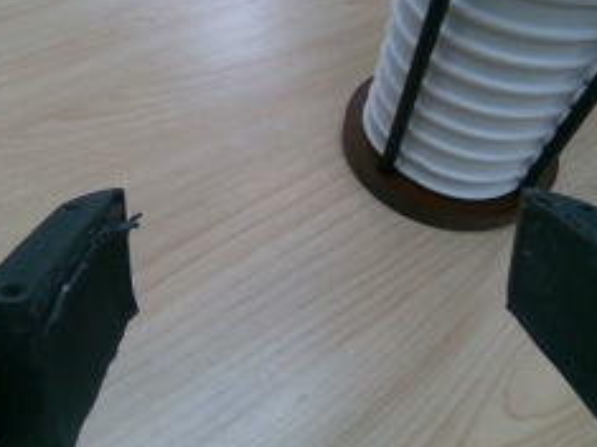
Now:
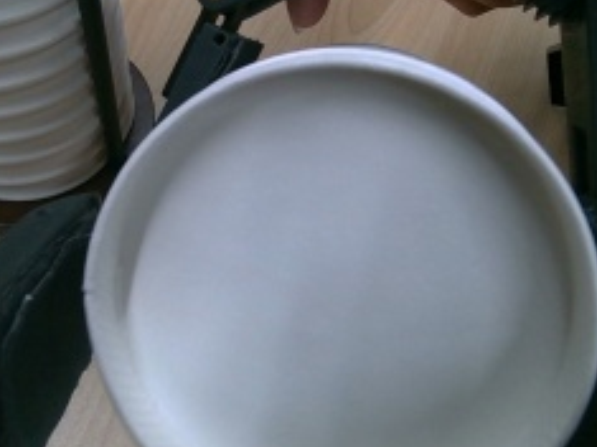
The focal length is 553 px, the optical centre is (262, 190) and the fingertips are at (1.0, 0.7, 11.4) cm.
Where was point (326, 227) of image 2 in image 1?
out of view
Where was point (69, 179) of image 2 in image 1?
[483, 189]
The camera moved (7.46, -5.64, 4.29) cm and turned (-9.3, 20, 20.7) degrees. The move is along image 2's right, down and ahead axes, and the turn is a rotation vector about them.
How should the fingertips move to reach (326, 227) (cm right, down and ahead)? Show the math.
Same point in image 1: out of view, so can't triangulate
Depth by eye: about 7.4 cm
Right of the camera = (x - centre x) * depth / focal length = (326 - 262) * 7.4 / 553 = 0.9 cm
Down from the camera = (y - centre y) * depth / focal length = (227 - 190) * 7.4 / 553 = 0.5 cm
Offset = (right, down, depth) - fingertips = (0.9, 0.5, 7.4) - (1.0, 0.7, 11.4) = (-0.1, -0.2, -4.0) cm
Would the fingertips close on that exact spot? maybe
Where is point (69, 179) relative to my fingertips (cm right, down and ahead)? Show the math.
Same point in image 1: (483, 189)
Lens distortion: small
With the camera's turn undone = (483, 189) rotated by (9.3, -20, -20.7) degrees = (256, 61)
Parallax in x = 256 - 69 = 187 px
Pixels from centre = 256 - 262 = -6 px
Depth = (focal length * move right - pixels from centre * move ahead) / parallax = (553 * 7.46 - (-6) * 4.29) / 187 = (4125.38 - (-25.74)) / 187 = 4151.12 / 187 = 22.2 cm
Right of the camera = (x - centre x) * depth / focal length = (69 - 262) * 22.2 / 553 = -7.7 cm
Down from the camera = (y - centre y) * depth / focal length = (179 - 190) * 22.2 / 553 = -0.4 cm
Offset = (right, down, depth) - fingertips = (-7.7, -0.4, 22.2) - (1.0, 0.7, 11.4) = (-8.7, -1.1, 10.8) cm
Would the fingertips close on that exact spot? no
